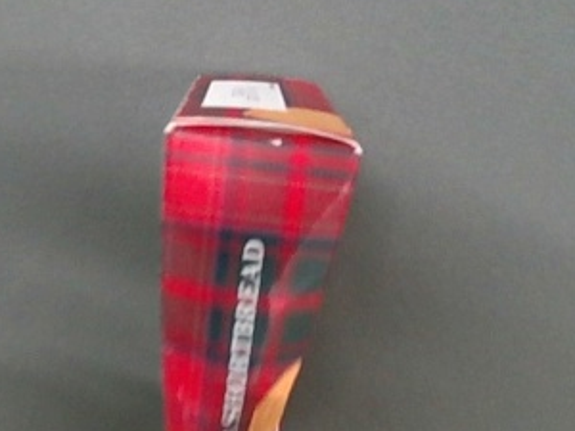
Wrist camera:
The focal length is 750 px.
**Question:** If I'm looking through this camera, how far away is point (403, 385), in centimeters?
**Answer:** about 29 cm

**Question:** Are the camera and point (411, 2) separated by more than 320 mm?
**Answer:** no

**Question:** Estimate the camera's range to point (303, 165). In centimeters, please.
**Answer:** about 16 cm

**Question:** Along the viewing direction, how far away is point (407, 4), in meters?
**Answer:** about 0.25 m

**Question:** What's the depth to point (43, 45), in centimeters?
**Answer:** about 24 cm

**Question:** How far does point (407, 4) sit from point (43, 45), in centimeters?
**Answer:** about 12 cm

